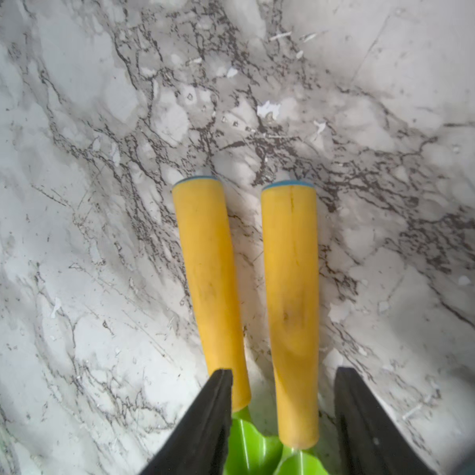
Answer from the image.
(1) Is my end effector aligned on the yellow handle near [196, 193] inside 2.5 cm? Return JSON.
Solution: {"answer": false}
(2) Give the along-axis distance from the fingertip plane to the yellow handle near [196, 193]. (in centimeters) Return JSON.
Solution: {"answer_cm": 5.3}
